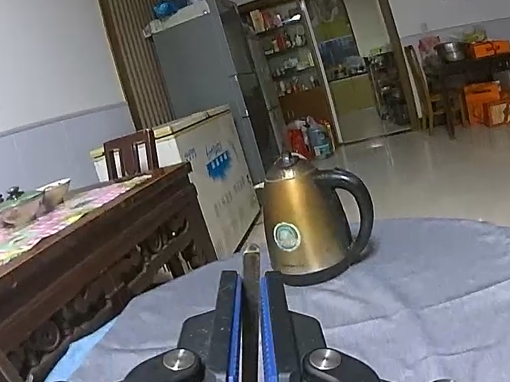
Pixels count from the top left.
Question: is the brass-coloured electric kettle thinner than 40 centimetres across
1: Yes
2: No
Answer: 1

